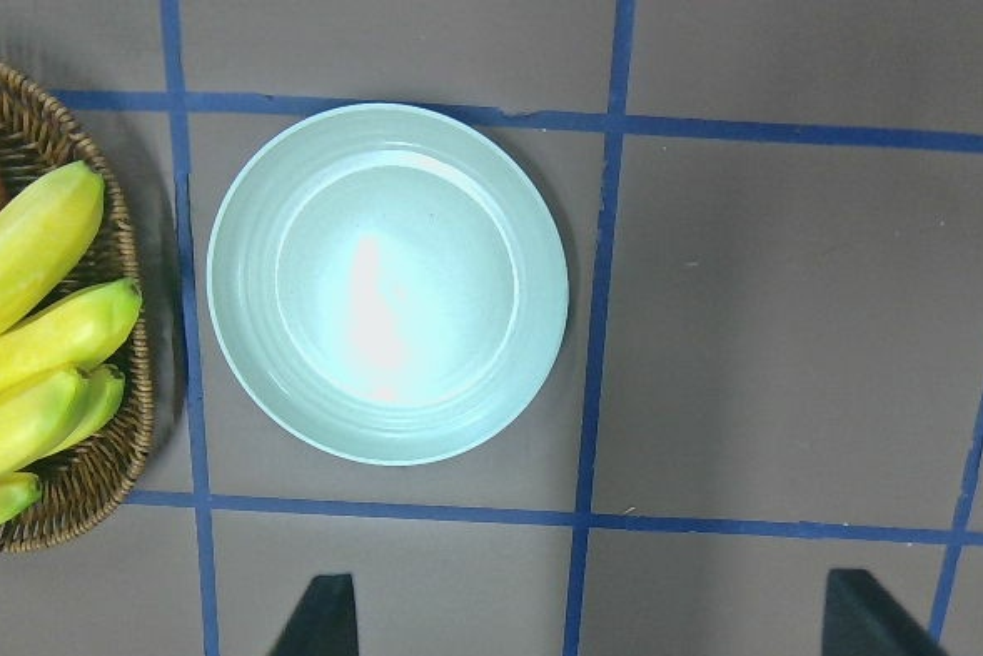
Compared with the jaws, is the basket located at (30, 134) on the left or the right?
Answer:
left
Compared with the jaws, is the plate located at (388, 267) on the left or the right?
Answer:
left
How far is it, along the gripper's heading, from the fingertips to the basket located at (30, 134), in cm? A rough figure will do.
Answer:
28
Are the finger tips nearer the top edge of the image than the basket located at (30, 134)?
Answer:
no
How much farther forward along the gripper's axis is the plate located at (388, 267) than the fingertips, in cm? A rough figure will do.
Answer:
30
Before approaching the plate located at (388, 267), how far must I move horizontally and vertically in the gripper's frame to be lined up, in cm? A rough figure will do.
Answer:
10 to the left / 5 up
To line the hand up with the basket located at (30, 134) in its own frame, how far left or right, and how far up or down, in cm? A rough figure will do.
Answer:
29 to the left / 12 up
